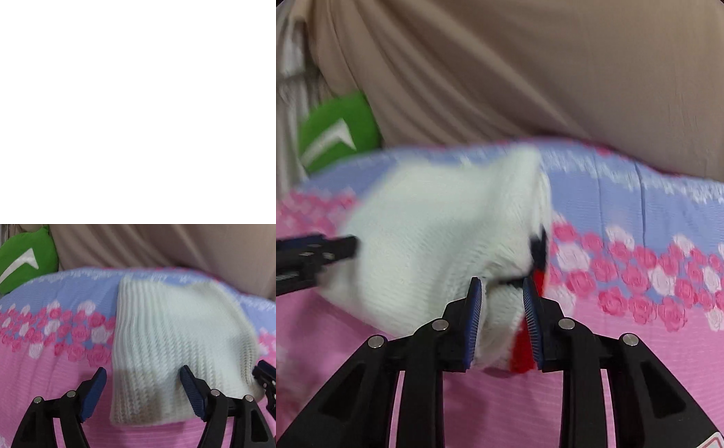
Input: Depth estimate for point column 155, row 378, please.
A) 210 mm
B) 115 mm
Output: B
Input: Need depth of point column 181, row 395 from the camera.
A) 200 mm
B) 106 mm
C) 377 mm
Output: B
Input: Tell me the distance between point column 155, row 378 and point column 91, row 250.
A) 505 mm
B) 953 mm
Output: A
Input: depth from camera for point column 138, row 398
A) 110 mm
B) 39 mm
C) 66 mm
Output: A
